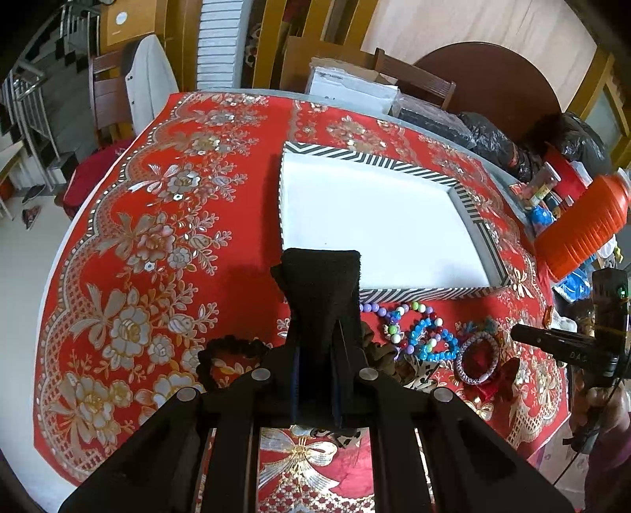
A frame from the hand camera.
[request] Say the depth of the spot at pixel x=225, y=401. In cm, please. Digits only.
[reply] 6.5
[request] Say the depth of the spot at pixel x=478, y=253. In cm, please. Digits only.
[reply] 34.4
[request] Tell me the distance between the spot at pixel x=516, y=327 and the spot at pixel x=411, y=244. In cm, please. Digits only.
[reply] 17.9
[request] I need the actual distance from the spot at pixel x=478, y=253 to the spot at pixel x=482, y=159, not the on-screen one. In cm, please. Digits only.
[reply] 54.8
